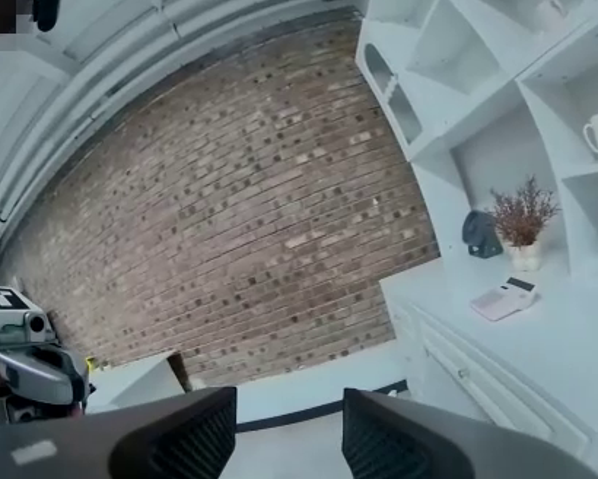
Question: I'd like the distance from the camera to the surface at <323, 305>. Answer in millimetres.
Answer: Looks like 1193 millimetres.

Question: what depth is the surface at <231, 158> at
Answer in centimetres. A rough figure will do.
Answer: 125 centimetres from the camera.

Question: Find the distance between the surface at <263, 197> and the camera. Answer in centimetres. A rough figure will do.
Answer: Somewhere near 123 centimetres.

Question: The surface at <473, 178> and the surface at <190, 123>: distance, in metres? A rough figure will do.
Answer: Best guess: 1.62 metres.

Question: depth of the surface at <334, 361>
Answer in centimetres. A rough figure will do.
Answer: The depth is 116 centimetres.

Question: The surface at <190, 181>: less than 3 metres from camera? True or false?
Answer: true

